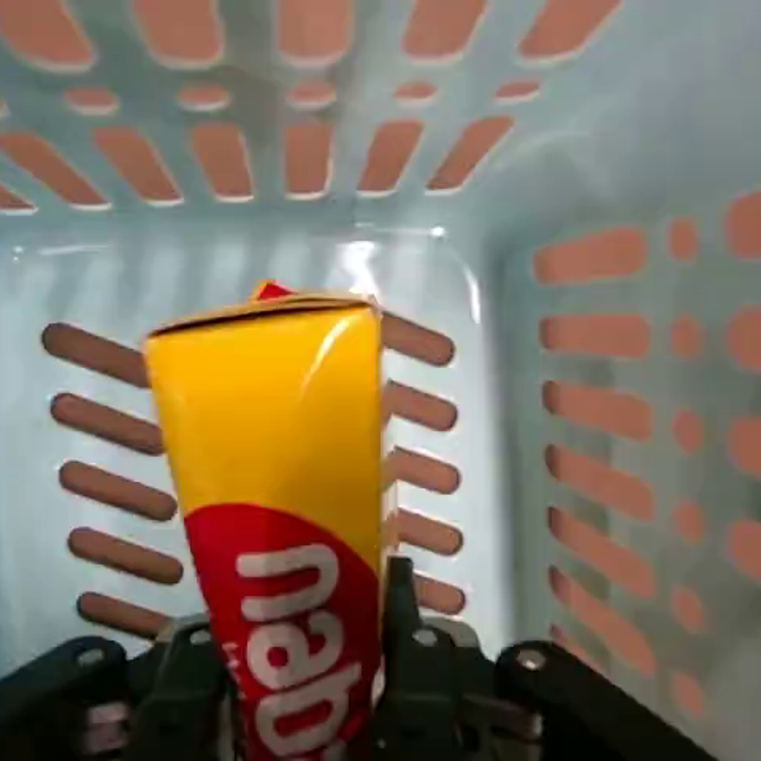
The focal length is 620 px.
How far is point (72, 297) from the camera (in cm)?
18.7
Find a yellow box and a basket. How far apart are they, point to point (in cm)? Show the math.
Yellow box: at (263, 384), depth ≈ 8.6 cm
Basket: at (595, 202), depth ≈ 14.3 cm
Offset in the image plane ≈ 8.0 cm
Depth offset = 14.3 - 8.6 = 5.7 cm
Total distance = √(offset in the image plane² + depth offset²) = √(8.0² + 5.7²) = 9.8 cm
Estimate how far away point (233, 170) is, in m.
0.147
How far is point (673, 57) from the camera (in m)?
0.094
